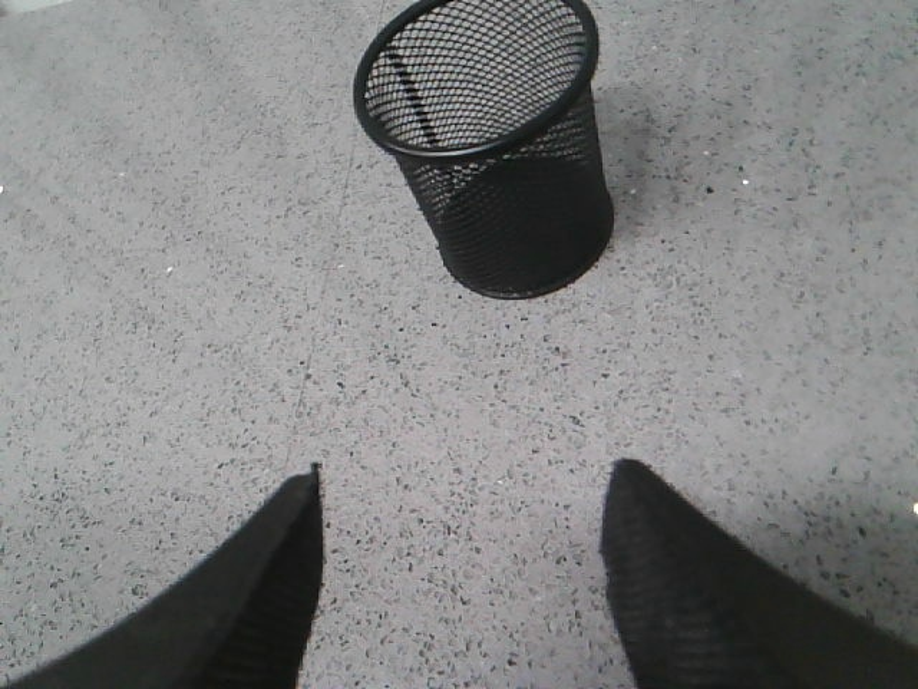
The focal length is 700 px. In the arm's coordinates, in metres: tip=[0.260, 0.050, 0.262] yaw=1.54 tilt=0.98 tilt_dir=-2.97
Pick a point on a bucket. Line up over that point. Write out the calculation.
Bucket: pixel (495, 160)
Where the gripper would land: (598, 655)
Gap right in the image ≈ -0.001 m
Gap up in the image ≈ 0.139 m
Image right, in the arm's axes = (cos(yaw), sin(yaw)) = (cos(1.54), sin(1.54)) = (0.031, 1.000)
Image up, in the arm's axes = (-sin(yaw), cos(yaw)) = (-1.000, 0.031)
Move = gap right × image right + gap up × image up = -0.001 × (0.031, 1.000) + 0.139 × (-1.000, 0.031) = (-0.139, 0.003) m
Goal = tip + move = (0.260, 0.050) + (-0.139, 0.003) = (0.121, 0.053) m
Distance to move = √((-0.139)² + 0.003²) = 0.139 m
Lined up before the move (within 0.02 m)? 0.139 ≥ 0.02, so no
